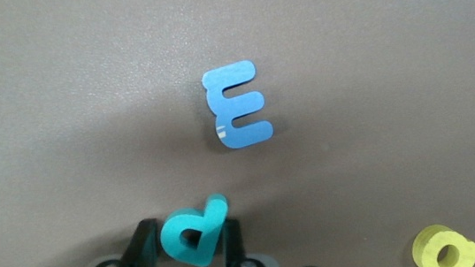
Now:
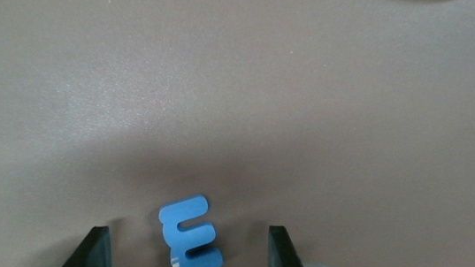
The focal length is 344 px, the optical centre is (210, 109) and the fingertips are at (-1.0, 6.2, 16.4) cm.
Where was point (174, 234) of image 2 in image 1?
[219, 101]
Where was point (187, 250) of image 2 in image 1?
[234, 118]
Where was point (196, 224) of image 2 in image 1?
[243, 91]
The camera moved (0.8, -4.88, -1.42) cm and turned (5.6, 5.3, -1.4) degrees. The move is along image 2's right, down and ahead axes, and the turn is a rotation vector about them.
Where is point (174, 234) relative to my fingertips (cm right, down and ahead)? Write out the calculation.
Same point in image 1: (219, 101)
Lens distortion: small
Without the rotation = (219, 101) rotated by (-5.6, -5.3, 1.4) degrees = (187, 135)
Parallax in y = 135 − 234 = -99 px
Pixels from centre = 135 − 109 = 26 px
Depth = (focal length × move down − pixels from centre × move ahead) / parallax = (344 × (-4.88) − 26 × (-1.42)) / (-99) = (-1678.72 − (-36.92)) / (-99) = -1641.8 / (-99) = 16.6 cm
Right of the camera = (x − centre x) × depth / focal length = (174 − 210) × 16.6 / 344 = -1.7 cm
Down from the camera = (y − centre y) × depth / focal length = (234 − 109) × 16.6 / 344 = 6.0 cm
From the fingertips = (right, down, depth) − fingertips = (-1.7, 6.0, 16.6) − (-1.0, 6.2, 16.4) = (-0.7, -0.2, 0.2) cm
If I closed now, would that point be between the fingertips? yes
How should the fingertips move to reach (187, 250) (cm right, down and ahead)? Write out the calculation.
Same point in image 1: (234, 118)
Lens distortion: small
Without the rotation = (234, 118) rotated by (-5.6, -5.3, 1.4) degrees = (202, 152)
Parallax in y = 152 − 250 = -98 px
Pixels from centre = 152 − 109 = 43 px
Depth = (focal length × move down − pixels from centre × move ahead) / parallax = (344 × (-4.88) − 43 × (-1.42)) / (-98) = (-1678.72 − (-61.06)) / (-98) = -1617.66 / (-98) = 16.5 cm
Right of the camera = (x − centre x) × depth / focal length = (187 − 210) × 16.5 / 344 = -1.1 cm
Down from the camera = (y − centre y) × depth / focal length = (250 − 109) × 16.5 / 344 = 6.8 cm
From the fingertips = (right, down, depth) − fingertips = (-1.1, 6.8, 16.5) − (-1.0, 6.2, 16.4) = (-0.1, 0.6, 0.1) cm
If I closed now, would that point be between the fingertips? yes
